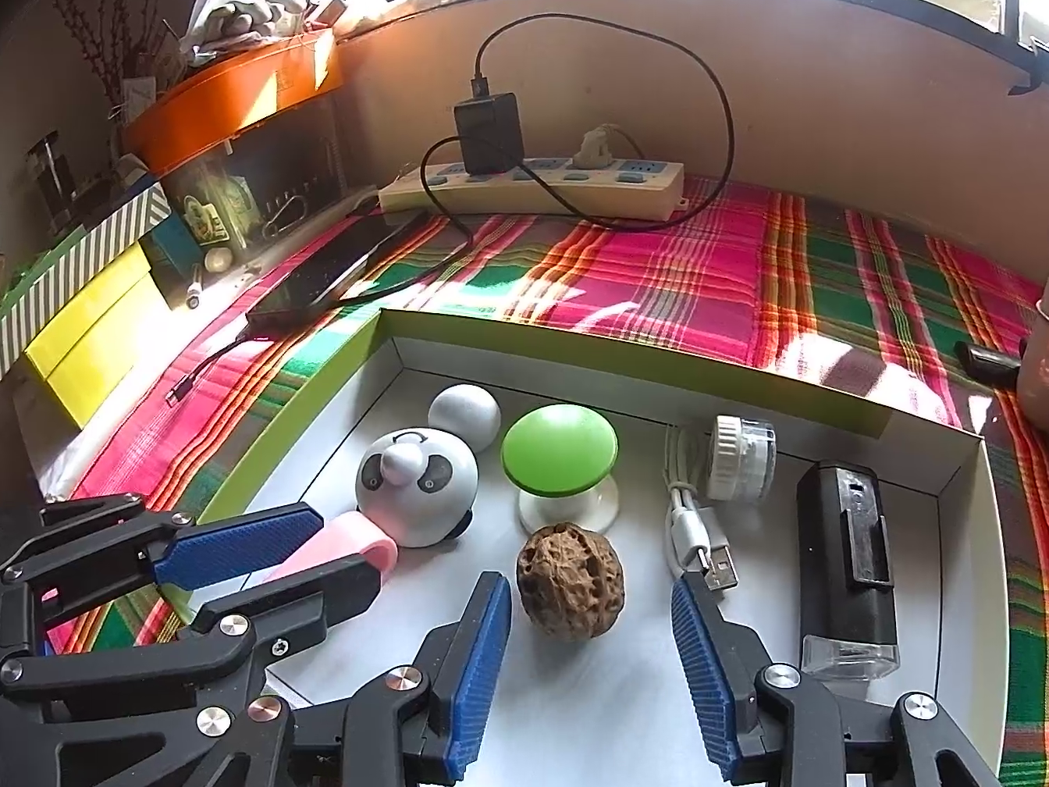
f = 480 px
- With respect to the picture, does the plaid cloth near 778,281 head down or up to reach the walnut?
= down
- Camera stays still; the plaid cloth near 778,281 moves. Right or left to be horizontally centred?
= left
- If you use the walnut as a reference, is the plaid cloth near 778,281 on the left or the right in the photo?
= right
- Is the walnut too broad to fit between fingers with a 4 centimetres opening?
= nope
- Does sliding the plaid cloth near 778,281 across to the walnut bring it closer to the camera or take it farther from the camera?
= closer
